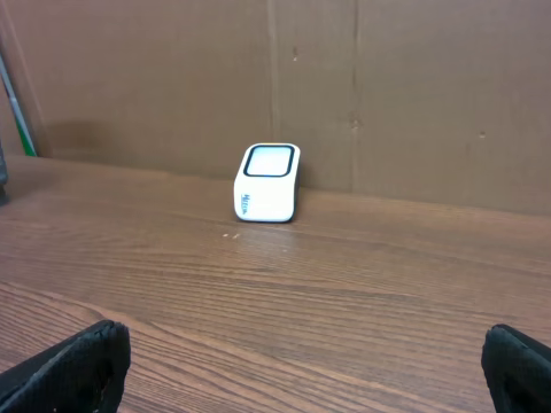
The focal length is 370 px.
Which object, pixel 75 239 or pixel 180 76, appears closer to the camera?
pixel 75 239

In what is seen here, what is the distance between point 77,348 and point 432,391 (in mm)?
285

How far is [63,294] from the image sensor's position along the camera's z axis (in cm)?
43.5

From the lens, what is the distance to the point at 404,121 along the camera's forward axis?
0.559 meters

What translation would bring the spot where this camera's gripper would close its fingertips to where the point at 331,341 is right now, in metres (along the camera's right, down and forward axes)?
(0.044, 0.089, 0.244)

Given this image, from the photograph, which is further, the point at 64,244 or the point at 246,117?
the point at 246,117

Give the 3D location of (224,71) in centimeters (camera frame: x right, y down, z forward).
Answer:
(-8.8, -23.7, 66.2)

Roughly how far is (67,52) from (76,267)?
0.549 m

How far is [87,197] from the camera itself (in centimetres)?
69.4

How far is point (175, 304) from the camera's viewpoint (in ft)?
1.323

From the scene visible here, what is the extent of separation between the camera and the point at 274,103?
644mm

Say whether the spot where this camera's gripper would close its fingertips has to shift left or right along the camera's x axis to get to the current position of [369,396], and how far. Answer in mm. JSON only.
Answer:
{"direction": "right", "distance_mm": 65}

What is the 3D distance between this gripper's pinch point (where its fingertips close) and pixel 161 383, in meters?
0.265

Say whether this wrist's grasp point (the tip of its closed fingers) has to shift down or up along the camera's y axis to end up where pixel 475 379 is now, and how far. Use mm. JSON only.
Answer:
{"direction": "down", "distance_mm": 106}

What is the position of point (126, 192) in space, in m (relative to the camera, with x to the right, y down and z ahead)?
(-0.270, -0.027, 0.707)

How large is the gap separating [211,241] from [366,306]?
237mm

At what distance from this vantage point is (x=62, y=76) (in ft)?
2.772

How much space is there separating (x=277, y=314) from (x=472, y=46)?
431mm

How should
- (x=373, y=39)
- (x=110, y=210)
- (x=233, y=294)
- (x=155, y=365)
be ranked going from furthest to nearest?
(x=110, y=210), (x=373, y=39), (x=233, y=294), (x=155, y=365)

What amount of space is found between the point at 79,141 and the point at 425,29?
78.9 centimetres

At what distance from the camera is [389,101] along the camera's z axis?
556 millimetres

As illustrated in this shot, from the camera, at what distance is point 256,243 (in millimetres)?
507

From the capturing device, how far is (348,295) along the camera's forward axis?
39.5 cm

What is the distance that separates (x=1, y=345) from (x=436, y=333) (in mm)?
407

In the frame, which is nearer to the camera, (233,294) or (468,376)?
(468,376)

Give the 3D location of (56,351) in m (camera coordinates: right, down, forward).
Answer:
(-0.043, 0.029, 0.077)

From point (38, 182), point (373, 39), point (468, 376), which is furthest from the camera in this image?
point (38, 182)
